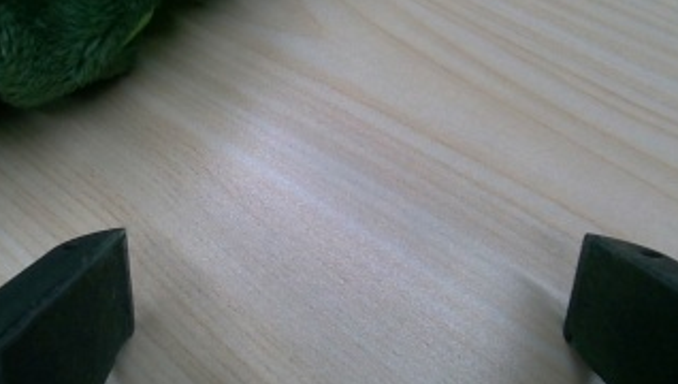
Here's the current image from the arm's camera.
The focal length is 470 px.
- camera-to-spot at pixel [357, 107] distance (mm): 127
- the spot at pixel [625, 5] observed depth (mm): 155
- real distance the spot at pixel [357, 107] to the spot at pixel [372, 374] (mm): 69
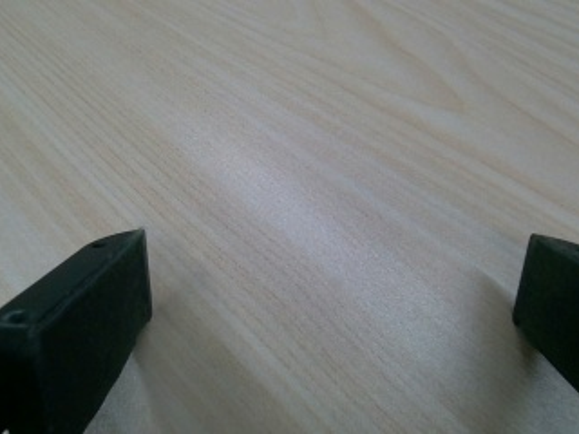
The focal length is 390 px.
- camera-to-spot at pixel [28, 165] distance (mm): 119
- the spot at pixel [55, 223] observed depth (mm): 110
- real distance the spot at pixel [89, 219] to the spot at pixel [252, 116] (mm): 58
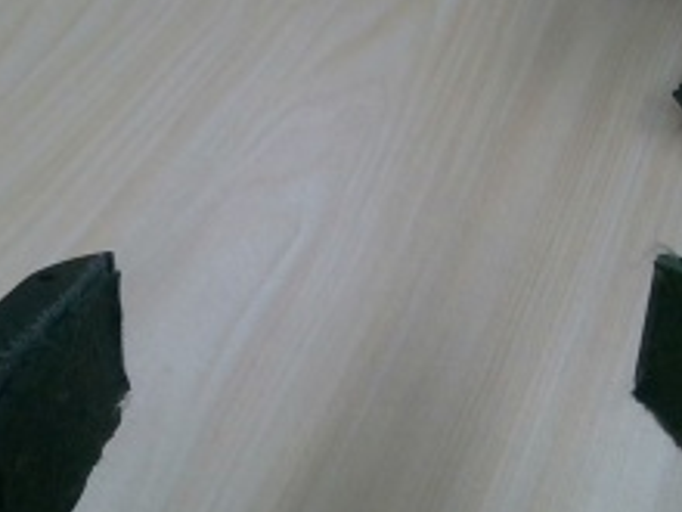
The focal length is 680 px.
- camera-to-spot at pixel [175, 252] distance (mm): 212
- the spot at pixel [243, 386] observed depth (mm): 191
- real distance the spot at pixel [454, 240] to the spot at pixel [162, 476] (mm): 112
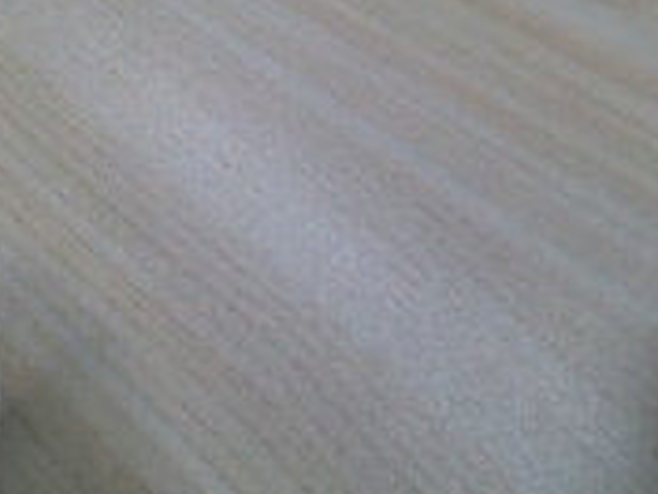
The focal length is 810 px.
- camera-to-spot at pixel [321, 429] distance (mm): 98
- the spot at pixel [105, 247] observed depth (mm): 107
- real distance the spot at pixel [39, 429] to the spot at pixel [228, 462] (mm): 23
